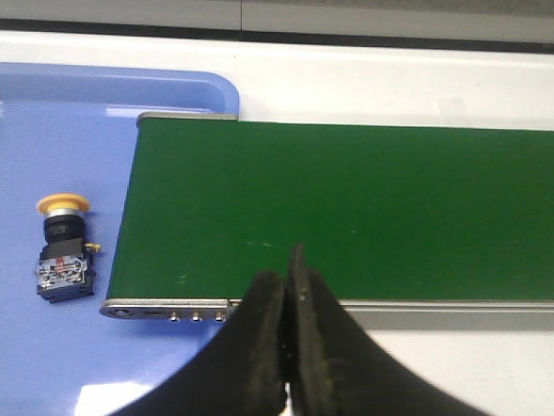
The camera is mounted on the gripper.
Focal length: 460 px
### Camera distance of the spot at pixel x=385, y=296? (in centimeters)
I'd estimate 30.5 cm.

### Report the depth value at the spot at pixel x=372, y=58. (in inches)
Its depth is about 20.3 in.

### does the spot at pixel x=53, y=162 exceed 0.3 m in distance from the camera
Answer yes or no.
yes

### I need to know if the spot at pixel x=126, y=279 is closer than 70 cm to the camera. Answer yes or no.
yes

